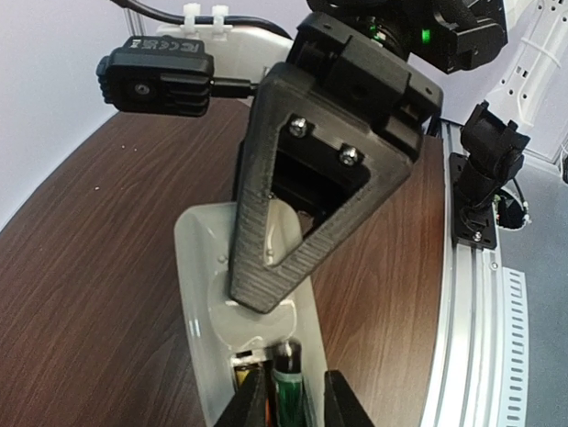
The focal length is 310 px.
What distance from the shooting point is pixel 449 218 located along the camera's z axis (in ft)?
1.31

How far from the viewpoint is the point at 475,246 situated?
1.180 feet

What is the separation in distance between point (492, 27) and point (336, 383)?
213 millimetres

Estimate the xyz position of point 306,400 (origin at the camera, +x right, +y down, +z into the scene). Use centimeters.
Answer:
(0.8, 6.5, 9.4)

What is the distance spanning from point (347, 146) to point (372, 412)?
0.857 feet

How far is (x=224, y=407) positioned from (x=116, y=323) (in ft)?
0.95

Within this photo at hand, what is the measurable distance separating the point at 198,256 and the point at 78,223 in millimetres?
427

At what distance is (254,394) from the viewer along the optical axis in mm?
75

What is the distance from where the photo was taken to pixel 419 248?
367 millimetres

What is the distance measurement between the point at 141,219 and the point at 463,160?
52.5 centimetres

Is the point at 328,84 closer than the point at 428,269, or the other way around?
the point at 328,84

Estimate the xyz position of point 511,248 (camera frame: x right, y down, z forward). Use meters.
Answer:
(0.323, 0.047, 0.355)

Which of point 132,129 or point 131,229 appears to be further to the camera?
point 132,129

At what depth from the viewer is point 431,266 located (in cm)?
34.9

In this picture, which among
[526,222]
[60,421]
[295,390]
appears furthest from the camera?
[526,222]

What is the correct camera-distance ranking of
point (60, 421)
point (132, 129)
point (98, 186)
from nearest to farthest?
point (60, 421) < point (98, 186) < point (132, 129)

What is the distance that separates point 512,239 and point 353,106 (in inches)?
16.07

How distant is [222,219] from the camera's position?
0.352 feet

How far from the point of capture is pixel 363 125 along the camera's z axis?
109 mm

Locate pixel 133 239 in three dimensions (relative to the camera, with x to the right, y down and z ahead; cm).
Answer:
(-20.7, 3.4, 39.0)

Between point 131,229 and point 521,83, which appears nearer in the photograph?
point 521,83

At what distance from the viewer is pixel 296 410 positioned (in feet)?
0.30

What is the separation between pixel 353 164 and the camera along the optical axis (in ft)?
0.36
